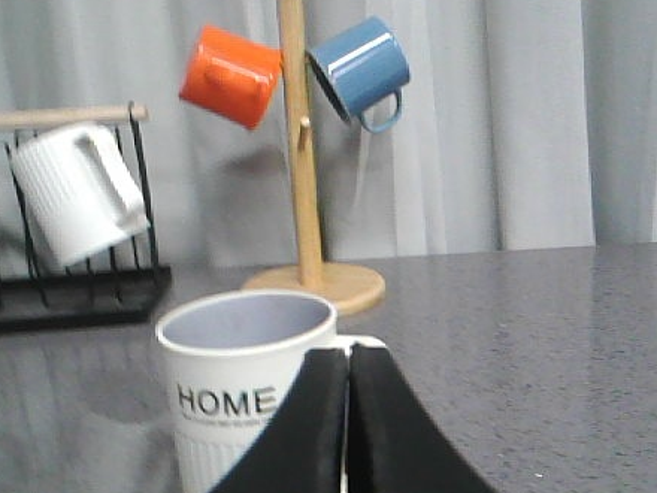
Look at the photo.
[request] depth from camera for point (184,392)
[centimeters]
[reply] around 31.6cm
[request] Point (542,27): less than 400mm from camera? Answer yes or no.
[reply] no
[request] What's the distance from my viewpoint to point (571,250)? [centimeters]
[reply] around 72.9cm
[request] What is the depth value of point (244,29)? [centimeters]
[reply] around 71.7cm
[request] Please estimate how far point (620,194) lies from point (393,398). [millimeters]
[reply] around 700mm
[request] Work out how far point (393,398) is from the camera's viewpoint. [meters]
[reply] around 0.093m
